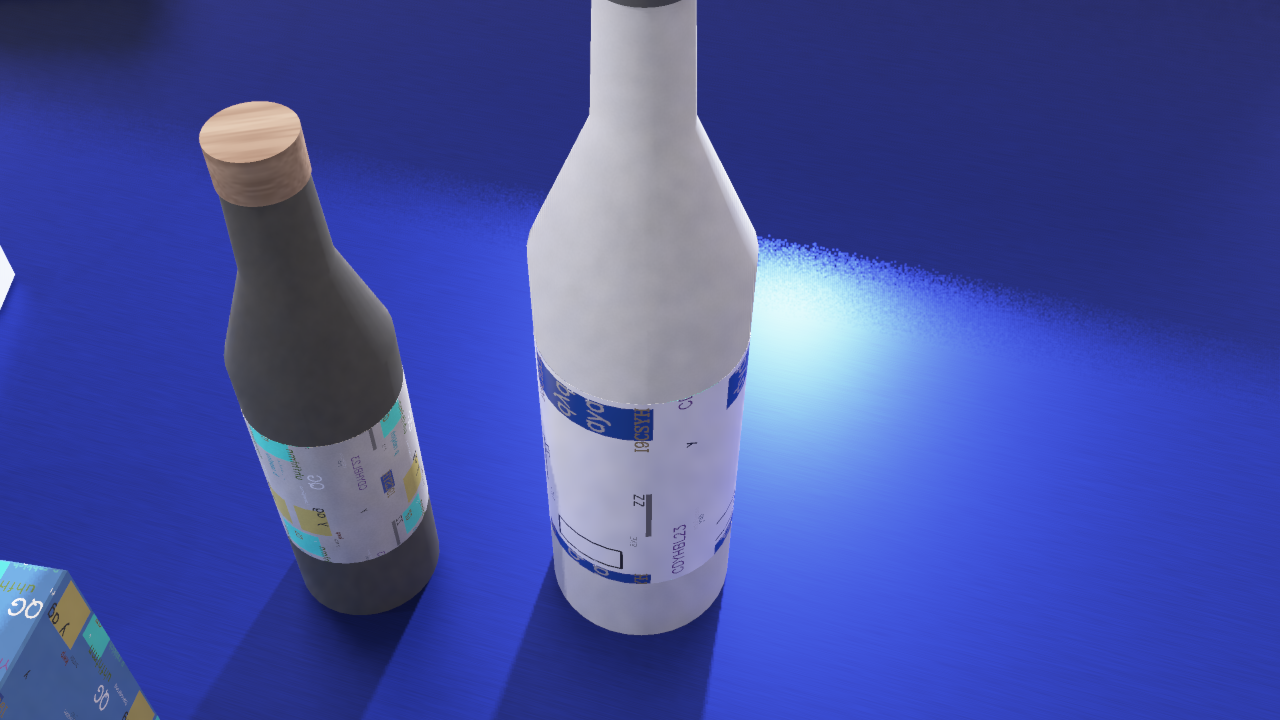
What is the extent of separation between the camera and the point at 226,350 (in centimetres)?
43.6

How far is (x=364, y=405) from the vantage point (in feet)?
1.44

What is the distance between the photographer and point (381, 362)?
438 millimetres

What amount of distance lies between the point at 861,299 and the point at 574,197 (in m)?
0.31

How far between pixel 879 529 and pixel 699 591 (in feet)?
0.32

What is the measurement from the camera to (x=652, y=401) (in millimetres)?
411

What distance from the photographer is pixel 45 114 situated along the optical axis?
0.76 meters

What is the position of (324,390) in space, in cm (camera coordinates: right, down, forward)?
(-10.7, 1.0, 42.6)

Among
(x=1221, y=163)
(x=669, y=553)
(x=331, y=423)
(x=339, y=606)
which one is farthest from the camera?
(x=1221, y=163)

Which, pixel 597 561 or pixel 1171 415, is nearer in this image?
pixel 597 561

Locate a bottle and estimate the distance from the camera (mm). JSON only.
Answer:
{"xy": [318, 374], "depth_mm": 422}

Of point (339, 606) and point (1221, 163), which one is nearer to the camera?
point (339, 606)

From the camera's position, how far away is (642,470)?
0.44 m

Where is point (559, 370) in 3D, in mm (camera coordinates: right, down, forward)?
(-27, 4, 417)

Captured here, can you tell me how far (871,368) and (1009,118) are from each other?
231 millimetres

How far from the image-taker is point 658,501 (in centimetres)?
45.3

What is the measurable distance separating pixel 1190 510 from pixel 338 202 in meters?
0.47

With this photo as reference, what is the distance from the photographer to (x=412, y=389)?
0.61 meters
